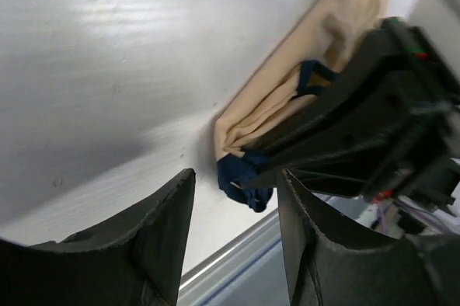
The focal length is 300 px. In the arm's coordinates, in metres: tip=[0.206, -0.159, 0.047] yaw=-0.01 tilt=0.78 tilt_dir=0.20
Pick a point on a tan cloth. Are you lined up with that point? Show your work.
Tan cloth: pixel (351, 7)
Where the gripper would land if lowered vertically: (187, 131)
Gap right in the picture ≈ 0.134 m
Gap up in the picture ≈ 0.041 m
Picture right, in the arm's axes = (cos(yaw), sin(yaw)) = (cos(-0.01), sin(-0.01)) = (1.000, -0.010)
Picture up, in the arm's axes = (-sin(yaw), cos(yaw)) = (0.010, 1.000)
Move = gap right × picture right + gap up × picture up = 0.134 × (1.000, -0.010) + 0.041 × (0.010, 1.000) = (0.134, 0.040) m
Goal = tip + move = (0.206, -0.159) + (0.134, 0.040) = (0.340, -0.119) m
Distance to move = √(0.134² + 0.040²) = 0.140 m
Lined up (within 0.02 m)? 0.140 ≥ 0.02, so no
